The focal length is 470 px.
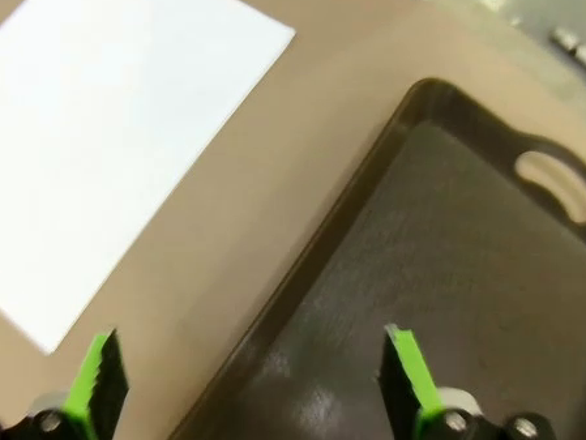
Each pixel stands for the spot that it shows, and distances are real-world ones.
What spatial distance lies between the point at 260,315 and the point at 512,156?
223 millimetres

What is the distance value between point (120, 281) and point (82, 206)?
58mm

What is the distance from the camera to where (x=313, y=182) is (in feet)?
1.059

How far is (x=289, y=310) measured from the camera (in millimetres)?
289

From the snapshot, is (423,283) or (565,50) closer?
(423,283)

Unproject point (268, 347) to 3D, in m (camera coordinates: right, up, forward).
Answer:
(-0.015, -0.080, 0.288)

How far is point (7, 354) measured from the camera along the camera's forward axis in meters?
0.272

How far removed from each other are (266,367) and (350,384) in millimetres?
56

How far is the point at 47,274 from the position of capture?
287 millimetres

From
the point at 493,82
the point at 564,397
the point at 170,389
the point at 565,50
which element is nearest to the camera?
the point at 170,389

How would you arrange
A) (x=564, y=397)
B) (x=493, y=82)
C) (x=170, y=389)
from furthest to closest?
(x=493, y=82)
(x=564, y=397)
(x=170, y=389)

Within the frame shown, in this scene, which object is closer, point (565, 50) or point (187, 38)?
point (187, 38)

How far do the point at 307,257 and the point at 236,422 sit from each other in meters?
0.114

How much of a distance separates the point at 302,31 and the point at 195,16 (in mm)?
85

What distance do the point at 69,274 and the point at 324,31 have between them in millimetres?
263

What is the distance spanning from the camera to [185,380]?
286 mm

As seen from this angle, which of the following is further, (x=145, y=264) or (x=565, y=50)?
(x=565, y=50)

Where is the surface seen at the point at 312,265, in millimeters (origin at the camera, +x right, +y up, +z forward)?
(12, -28, 291)

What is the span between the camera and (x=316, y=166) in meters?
0.325

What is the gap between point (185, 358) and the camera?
0.288 m

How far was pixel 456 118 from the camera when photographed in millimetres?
332

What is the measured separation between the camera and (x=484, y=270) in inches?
12.59

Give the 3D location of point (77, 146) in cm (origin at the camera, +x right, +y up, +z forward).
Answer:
(-15.3, 5.2, 30.7)
